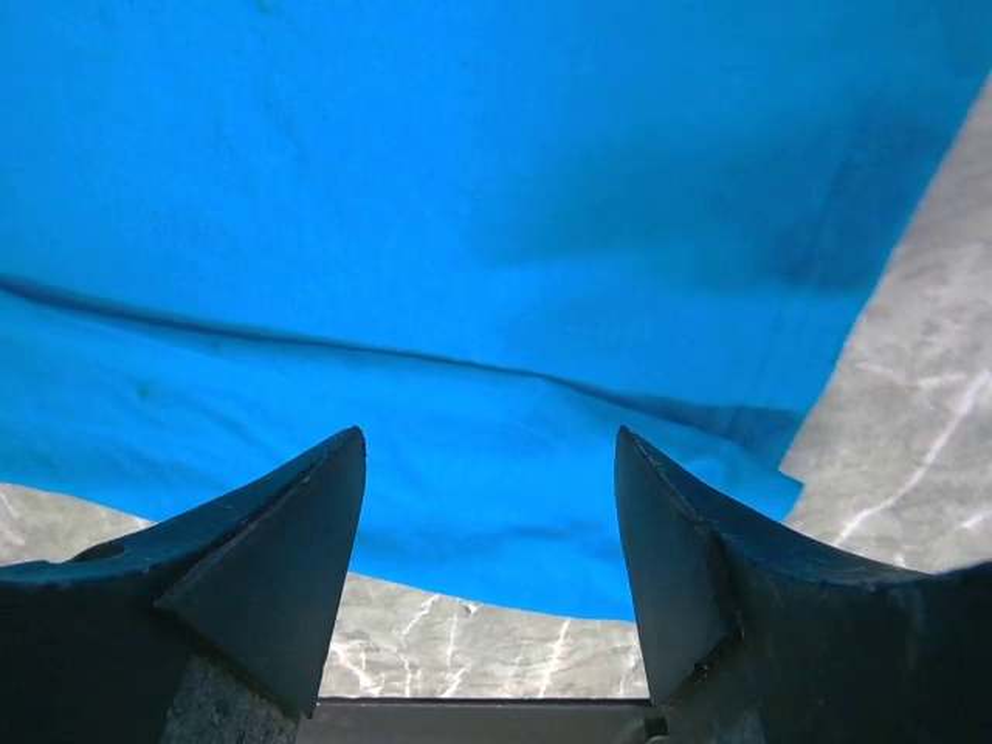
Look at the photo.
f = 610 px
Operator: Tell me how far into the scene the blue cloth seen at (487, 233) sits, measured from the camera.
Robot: 18.9 centimeters.
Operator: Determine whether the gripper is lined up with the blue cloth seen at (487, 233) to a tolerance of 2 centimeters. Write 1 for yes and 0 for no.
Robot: 1
